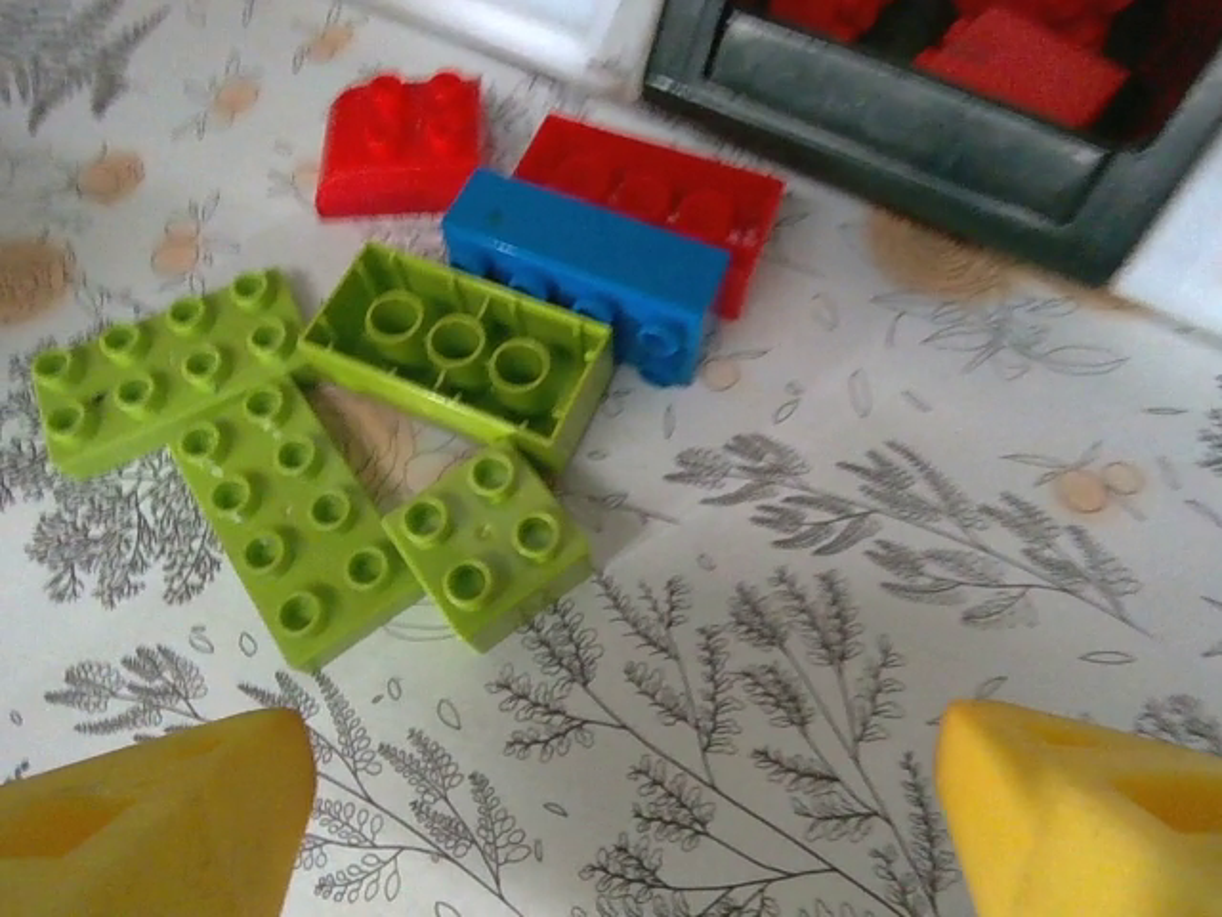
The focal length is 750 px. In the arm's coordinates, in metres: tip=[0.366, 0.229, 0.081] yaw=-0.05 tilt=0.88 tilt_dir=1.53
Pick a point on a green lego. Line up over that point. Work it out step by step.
Green lego: pixel (489, 543)
Going straight down, the gripper lands at: (627, 768)
Error right in the picture ≈ -0.027 m
Error up in the picture ≈ 0.042 m
Picture right, in the arm's axes = (cos(yaw), sin(yaw)) = (cos(-0.05), sin(-0.05)) = (0.999, -0.050)
Picture up, in the arm's axes = (-sin(yaw), cos(yaw)) = (0.050, 0.999)
Move = error right * picture right + error up * picture up = -0.027 * (0.999, -0.050) + 0.042 * (0.050, 0.999) = (-0.025, 0.043) m
Target = tip + move = (0.366, 0.229) + (-0.025, 0.043) = (0.341, 0.272) m
Length of the move = sqrt((-0.025)^2 + 0.043^2) = 0.050 m
Already lined up (within 0.02 m)? 0.050 >= 0.02, so no
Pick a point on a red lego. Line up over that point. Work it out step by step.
Red lego: pixel (401, 151)
Going straight down, the gripper lands at: (627, 768)
Error right in the picture ≈ -0.055 m
Error up in the picture ≈ 0.147 m
Picture right, in the arm's axes = (cos(yaw), sin(yaw)) = (cos(-0.05), sin(-0.05)) = (0.999, -0.050)
Picture up, in the arm's axes = (-sin(yaw), cos(yaw)) = (0.050, 0.999)
Move = error right * picture right + error up * picture up = -0.055 * (0.999, -0.050) + 0.147 * (0.050, 0.999) = (-0.048, 0.150) m
Target = tip + move = (0.366, 0.229) + (-0.048, 0.150) = (0.318, 0.379) m
Length of the move = sqrt((-0.048)^2 + 0.150^2) = 0.157 m
Already lined up (within 0.02 m)? 0.157 >= 0.02, so no
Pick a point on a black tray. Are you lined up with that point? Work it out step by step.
Black tray: pixel (930, 151)
Going straight down, the gripper lands at: (627, 768)
Error right in the picture ≈ 0.071 m
Error up in the picture ≈ 0.124 m
Picture right, in the arm's axes = (cos(yaw), sin(yaw)) = (cos(-0.05), sin(-0.05)) = (0.999, -0.050)
Picture up, in the arm's axes = (-sin(yaw), cos(yaw)) = (0.050, 0.999)
Move = error right * picture right + error up * picture up = 0.071 * (0.999, -0.050) + 0.124 * (0.050, 0.999) = (0.077, 0.120) m
Target = tip + move = (0.366, 0.229) + (0.077, 0.120) = (0.443, 0.349) m
Length of the move = sqrt(0.077^2 + 0.120^2) = 0.143 m
Lined up (within 0.02 m)? 0.143 >= 0.02, so no
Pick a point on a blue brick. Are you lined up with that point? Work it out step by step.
Blue brick: pixel (579, 256)
Going straight down, the gripper lands at: (627, 768)
Error right in the picture ≈ -0.008 m
Error up in the picture ≈ 0.102 m
Picture right, in the arm's axes = (cos(yaw), sin(yaw)) = (cos(-0.05), sin(-0.05)) = (0.999, -0.050)
Picture up, in the arm's axes = (-sin(yaw), cos(yaw)) = (0.050, 0.999)
Move = error right * picture right + error up * picture up = -0.008 * (0.999, -0.050) + 0.102 * (0.050, 0.999) = (-0.003, 0.102) m
Target = tip + move = (0.366, 0.229) + (-0.003, 0.102) = (0.363, 0.331) m
Length of the move = sqrt((-0.003)^2 + 0.102^2) = 0.102 m
Lined up (within 0.02 m)? 0.102 >= 0.02, so no
